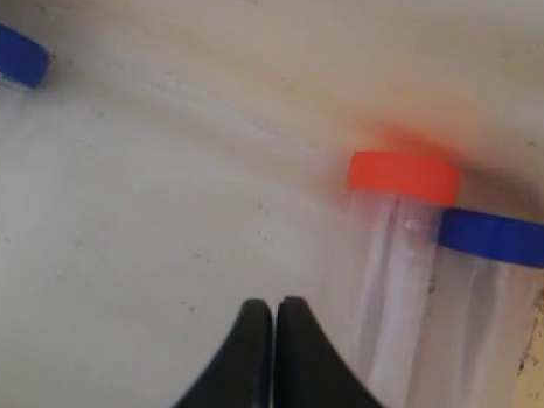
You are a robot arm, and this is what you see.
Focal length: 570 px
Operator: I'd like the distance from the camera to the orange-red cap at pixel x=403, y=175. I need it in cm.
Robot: 17.7cm
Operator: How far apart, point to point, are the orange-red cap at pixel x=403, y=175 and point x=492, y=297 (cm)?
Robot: 5.4cm
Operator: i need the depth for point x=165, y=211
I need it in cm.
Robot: 18.7cm
